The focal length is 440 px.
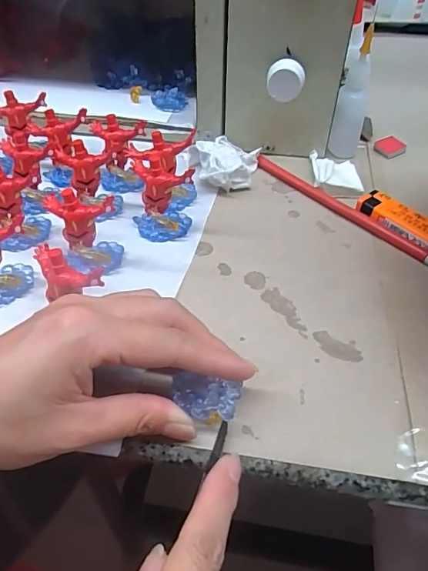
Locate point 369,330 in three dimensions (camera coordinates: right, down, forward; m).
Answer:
(0.084, 0.024, 0.235)

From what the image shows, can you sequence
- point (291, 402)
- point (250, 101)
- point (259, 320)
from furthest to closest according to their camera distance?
point (250, 101) → point (259, 320) → point (291, 402)

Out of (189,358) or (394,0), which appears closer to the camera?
(189,358)

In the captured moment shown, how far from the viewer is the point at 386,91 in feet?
1.399

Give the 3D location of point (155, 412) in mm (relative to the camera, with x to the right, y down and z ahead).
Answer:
(-24, 52, 181)

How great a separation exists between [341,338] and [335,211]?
0.365 feet

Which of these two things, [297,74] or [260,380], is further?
[297,74]

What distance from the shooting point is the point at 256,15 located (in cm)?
29.3

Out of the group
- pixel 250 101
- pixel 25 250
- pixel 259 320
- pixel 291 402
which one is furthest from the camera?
pixel 250 101

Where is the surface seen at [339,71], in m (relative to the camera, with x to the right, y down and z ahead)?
(0.087, -0.149, 0.304)

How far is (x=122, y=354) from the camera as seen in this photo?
165 millimetres

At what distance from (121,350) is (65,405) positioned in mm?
29

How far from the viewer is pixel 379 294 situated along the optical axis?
25.3 centimetres

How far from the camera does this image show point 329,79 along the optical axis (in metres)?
0.308

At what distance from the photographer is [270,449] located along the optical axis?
191 mm

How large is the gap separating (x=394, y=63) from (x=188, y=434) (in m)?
0.468

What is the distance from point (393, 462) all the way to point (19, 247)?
24.2cm

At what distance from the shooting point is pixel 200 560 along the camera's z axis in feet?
0.475

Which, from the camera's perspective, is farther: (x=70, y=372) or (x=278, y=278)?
(x=278, y=278)

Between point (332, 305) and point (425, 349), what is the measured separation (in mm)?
52

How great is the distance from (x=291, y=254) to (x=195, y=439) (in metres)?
0.136

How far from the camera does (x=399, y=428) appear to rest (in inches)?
7.71

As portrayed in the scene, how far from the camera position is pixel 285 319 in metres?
0.242
